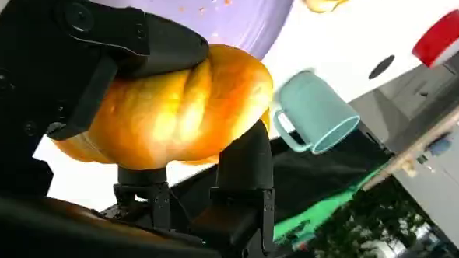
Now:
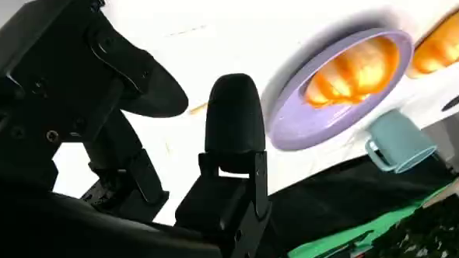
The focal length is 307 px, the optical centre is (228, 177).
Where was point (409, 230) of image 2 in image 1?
[353, 212]
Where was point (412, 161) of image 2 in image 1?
[331, 137]
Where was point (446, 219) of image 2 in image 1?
[385, 199]
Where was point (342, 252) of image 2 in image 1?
[284, 244]
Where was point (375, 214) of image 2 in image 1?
[308, 202]
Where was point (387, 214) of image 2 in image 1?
[322, 203]
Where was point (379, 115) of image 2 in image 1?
[288, 79]
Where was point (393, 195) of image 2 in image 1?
[327, 180]
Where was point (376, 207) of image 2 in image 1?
[309, 195]
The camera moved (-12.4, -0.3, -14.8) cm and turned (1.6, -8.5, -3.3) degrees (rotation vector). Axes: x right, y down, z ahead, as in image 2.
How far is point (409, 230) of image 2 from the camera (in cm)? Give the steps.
In image 1: (353, 212)
Lens distortion: small
Corrected for the turn = (353, 212) rotated by (-1.6, 8.5, 3.3) degrees = (408, 233)
Parallax in y = 233 − 230 = 3 px, too small to triangulate
Depth by eye ≈ 388.7 cm
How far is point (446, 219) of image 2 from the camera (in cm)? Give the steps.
In image 1: (385, 199)
Lens distortion: small
Corrected for the turn = (385, 199) rotated by (-1.6, 8.5, 3.3) degrees = (446, 221)
Parallax in y = 221 − 219 = 2 px, too small to triangulate
Depth by eye ≈ 364.9 cm
